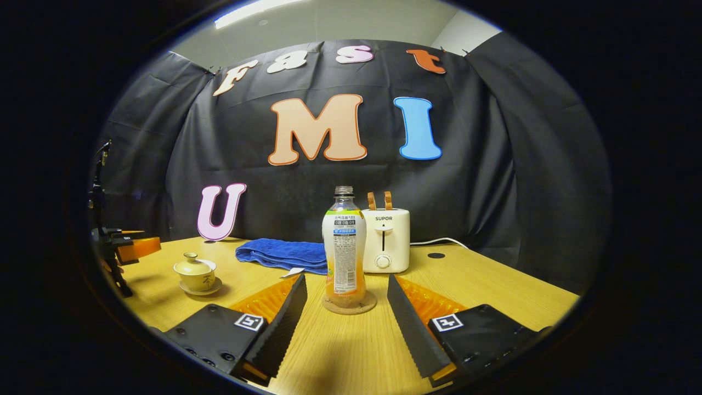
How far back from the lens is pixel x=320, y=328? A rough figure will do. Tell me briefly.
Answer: Estimated at 19 cm.
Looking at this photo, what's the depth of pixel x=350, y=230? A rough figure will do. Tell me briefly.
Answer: 23 cm, roughly.
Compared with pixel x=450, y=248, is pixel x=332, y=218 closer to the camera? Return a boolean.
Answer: true
